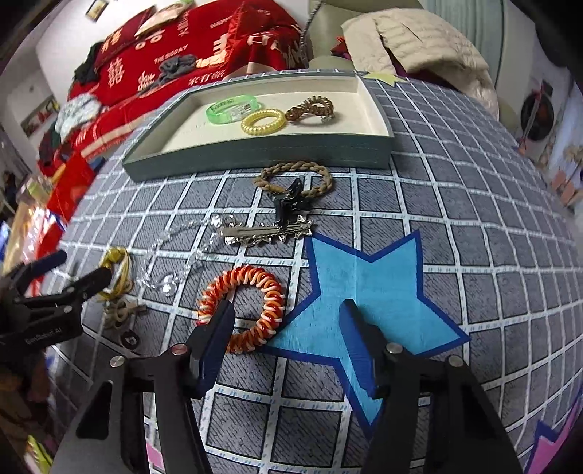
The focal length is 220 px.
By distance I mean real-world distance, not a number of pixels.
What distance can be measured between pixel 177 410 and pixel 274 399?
75 millimetres

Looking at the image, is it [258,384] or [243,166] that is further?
[243,166]

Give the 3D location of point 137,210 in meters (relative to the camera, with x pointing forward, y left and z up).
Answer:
(0.201, 0.159, 0.041)

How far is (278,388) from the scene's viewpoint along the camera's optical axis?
0.108 metres

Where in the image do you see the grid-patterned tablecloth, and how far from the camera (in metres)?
(456, 175), 0.170 metres

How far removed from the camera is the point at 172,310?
0.139 meters

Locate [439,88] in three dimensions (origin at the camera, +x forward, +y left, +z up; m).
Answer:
(0.314, -0.348, 0.364)

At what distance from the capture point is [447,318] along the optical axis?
111mm

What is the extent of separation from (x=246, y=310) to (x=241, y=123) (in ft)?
0.712

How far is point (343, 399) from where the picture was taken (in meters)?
0.099

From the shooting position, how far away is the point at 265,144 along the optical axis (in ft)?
0.578

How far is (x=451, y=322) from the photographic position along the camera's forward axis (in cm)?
11.0

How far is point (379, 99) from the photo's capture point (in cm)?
26.8

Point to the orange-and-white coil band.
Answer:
[242, 308]

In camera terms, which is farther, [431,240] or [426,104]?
[426,104]

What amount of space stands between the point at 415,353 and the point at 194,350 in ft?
0.388

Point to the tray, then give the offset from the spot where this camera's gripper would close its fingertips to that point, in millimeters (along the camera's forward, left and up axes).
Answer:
[255,155], offset (58, 28, 120)

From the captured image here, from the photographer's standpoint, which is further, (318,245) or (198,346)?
(318,245)

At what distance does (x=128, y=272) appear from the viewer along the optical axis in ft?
0.523

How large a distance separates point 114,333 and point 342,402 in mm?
174
